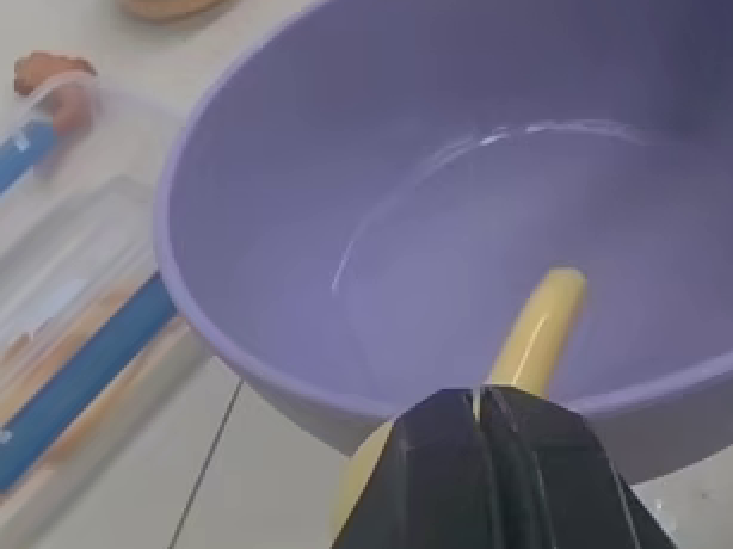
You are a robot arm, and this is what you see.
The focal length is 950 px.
1. For the log: distance between point (161, 242) and point (216, 332)? I need it in centimetres. Digits only.
2.8
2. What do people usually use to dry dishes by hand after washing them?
A dish towel
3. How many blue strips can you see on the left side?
Two
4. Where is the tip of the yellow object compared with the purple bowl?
The tip of the yellow object is in the purple bowl.
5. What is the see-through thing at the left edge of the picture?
A clear plastic container
6. What's the as-the-crow-flies distance from the bowl at (559, 189) to point (731, 278)? I need it in centimetres. Digits only.
4.7
